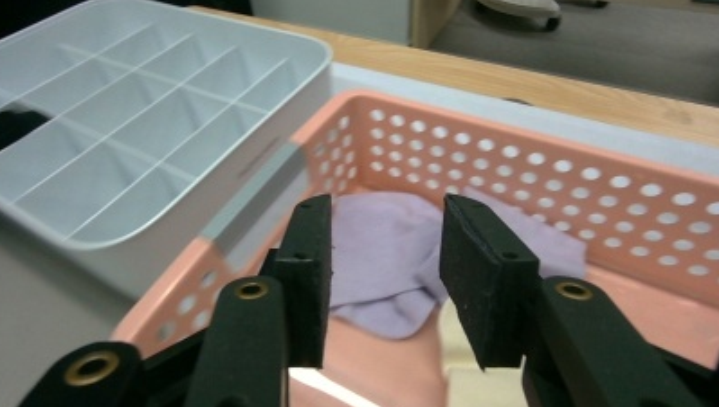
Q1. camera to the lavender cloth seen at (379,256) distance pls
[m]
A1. 0.26

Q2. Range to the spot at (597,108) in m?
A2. 0.40

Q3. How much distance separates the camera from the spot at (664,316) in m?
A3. 0.23

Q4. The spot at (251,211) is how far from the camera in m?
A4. 0.21

